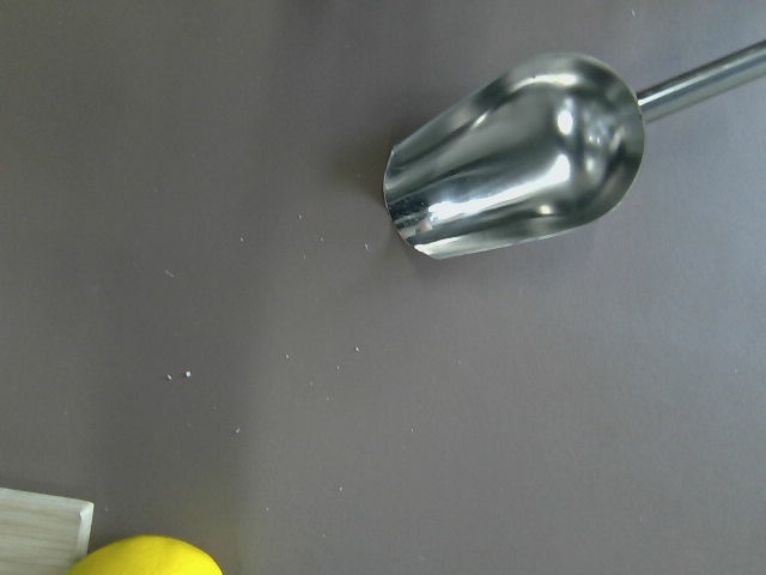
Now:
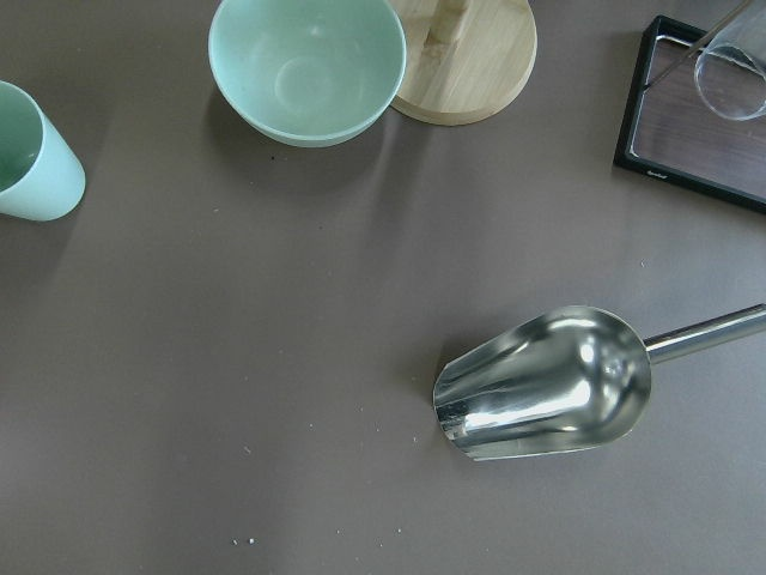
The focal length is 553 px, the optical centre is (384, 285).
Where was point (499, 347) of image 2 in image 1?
[457, 120]
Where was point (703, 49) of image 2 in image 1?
out of view
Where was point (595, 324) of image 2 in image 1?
[575, 79]
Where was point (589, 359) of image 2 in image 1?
[568, 130]
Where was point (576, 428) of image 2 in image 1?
[554, 210]
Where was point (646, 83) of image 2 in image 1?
out of view
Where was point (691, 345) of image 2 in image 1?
[692, 93]
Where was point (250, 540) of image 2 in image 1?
[187, 374]
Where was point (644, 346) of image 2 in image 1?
[636, 100]
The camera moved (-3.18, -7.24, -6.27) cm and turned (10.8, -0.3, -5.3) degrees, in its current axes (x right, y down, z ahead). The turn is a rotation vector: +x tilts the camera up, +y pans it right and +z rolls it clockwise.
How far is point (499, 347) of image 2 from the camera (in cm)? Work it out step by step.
Match in image 1: (457, 120)
Lens distortion: small
Without the rotation = (457, 120) rotated by (-10.8, 0.3, 5.3) degrees = (467, 236)
Disparity in y = 236 - 347 = -111 px
Pixels from centre = 236 - 285 = -49 px
Depth = (focal length × move down - pixels from centre × move ahead) / disparity = (553 × (-7.24) - (-49) × (-6.27)) / (-111) = (-4003.72 - 307.23) / (-111) = -4310.95 / (-111) = 38.8 cm
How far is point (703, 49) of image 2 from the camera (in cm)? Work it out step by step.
Match in image 1: out of view, so can't triangulate
Estimated depth ≈ 45.8 cm
